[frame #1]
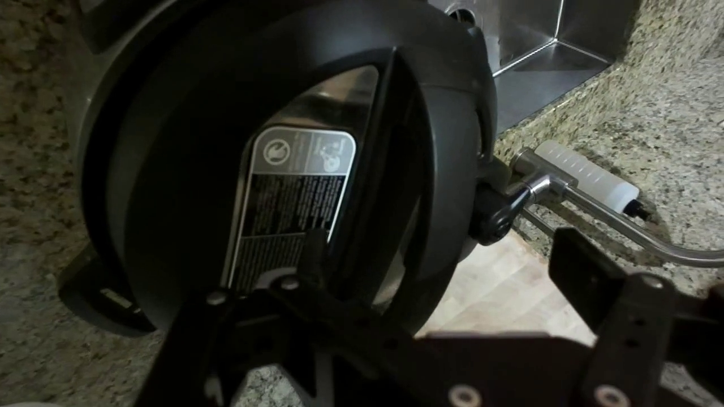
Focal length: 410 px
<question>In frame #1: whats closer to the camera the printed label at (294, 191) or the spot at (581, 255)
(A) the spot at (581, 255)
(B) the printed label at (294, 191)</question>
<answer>(A)</answer>
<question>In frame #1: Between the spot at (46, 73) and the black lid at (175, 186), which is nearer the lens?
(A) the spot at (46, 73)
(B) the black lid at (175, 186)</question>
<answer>(B)</answer>
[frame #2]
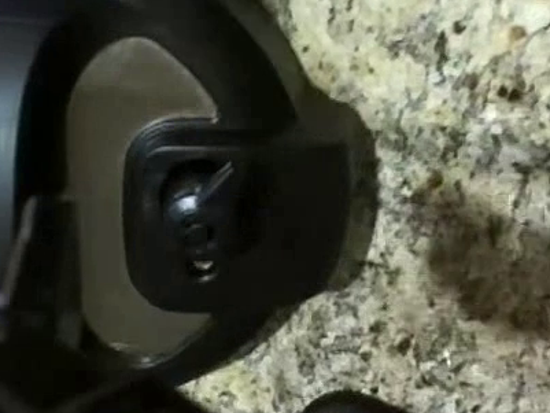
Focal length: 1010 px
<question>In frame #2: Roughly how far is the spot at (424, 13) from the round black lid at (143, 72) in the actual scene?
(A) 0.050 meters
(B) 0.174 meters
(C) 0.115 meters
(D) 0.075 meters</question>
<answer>(C)</answer>
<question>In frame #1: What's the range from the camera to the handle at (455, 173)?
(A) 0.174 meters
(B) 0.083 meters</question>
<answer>(A)</answer>
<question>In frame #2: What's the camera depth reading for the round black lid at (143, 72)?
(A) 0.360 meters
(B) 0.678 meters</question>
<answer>(A)</answer>
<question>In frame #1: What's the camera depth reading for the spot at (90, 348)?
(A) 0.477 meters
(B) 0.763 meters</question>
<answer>(A)</answer>
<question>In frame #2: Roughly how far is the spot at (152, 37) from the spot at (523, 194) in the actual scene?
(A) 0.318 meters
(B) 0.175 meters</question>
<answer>(B)</answer>
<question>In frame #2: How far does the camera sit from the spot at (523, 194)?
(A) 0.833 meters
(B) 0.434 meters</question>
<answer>(B)</answer>
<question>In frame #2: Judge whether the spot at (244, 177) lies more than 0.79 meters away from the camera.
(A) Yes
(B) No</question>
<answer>(B)</answer>
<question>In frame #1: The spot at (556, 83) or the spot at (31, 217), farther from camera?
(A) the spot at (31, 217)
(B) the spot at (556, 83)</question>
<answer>(B)</answer>
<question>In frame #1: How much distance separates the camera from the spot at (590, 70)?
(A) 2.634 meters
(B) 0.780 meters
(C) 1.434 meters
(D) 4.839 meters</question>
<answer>(B)</answer>
